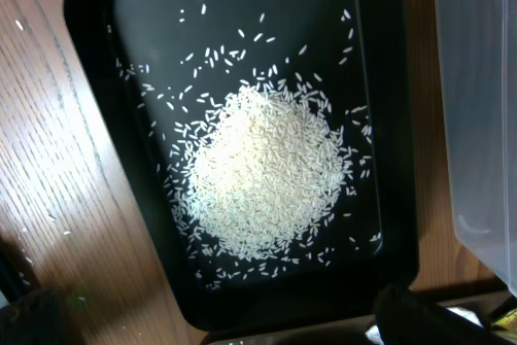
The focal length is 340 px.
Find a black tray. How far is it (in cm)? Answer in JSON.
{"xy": [317, 292], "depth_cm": 28.8}
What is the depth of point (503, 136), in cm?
19.2
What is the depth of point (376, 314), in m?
0.098
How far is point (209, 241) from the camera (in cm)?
29.0
